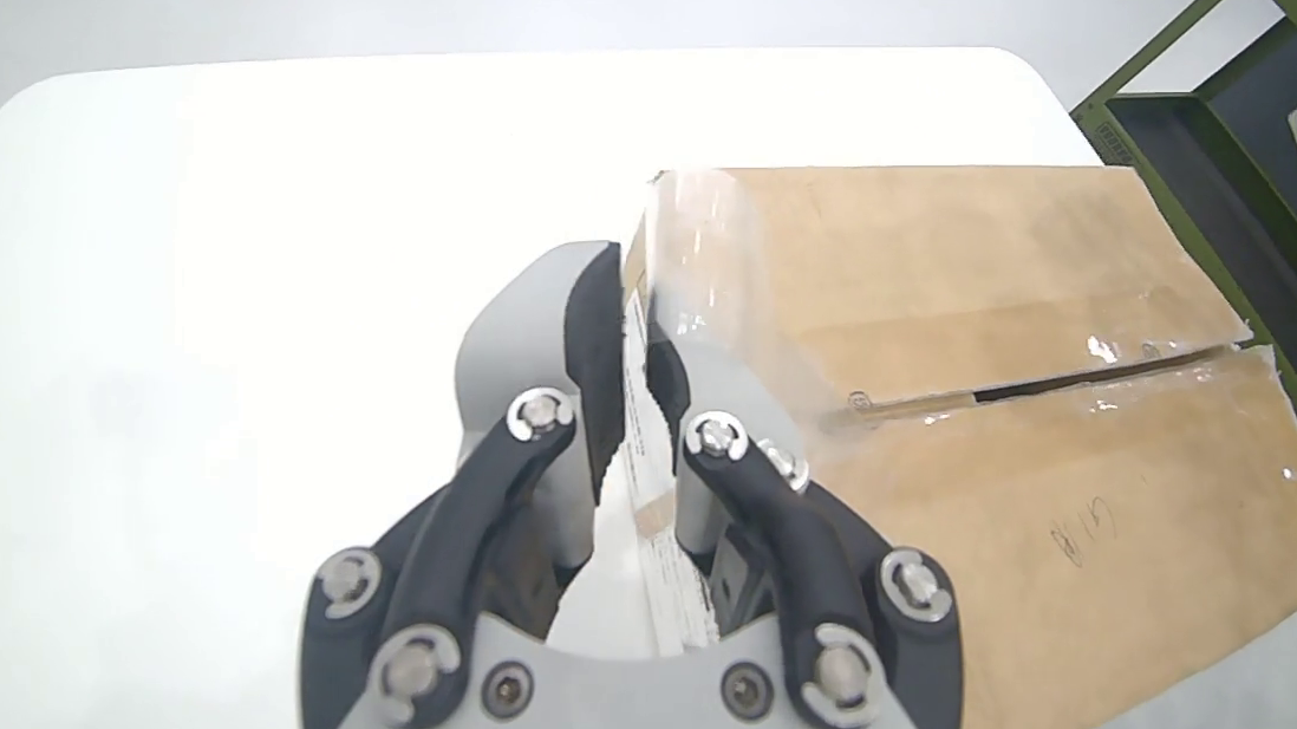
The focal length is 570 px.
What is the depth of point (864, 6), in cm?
180.1
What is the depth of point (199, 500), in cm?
28.6
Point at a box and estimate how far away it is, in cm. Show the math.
Position in the image: (1003, 363)
Endpoints: (825, 169), (1188, 674)
Span in the image = sqrt((1188 - 825)^2 + (674 - 169)^2) = 622 px
Actual span: about 25.2 cm
Depth = focal length * actual span / span in the image = 570 * 25.2 / 622 = 23.1 cm
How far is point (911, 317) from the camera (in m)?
0.244
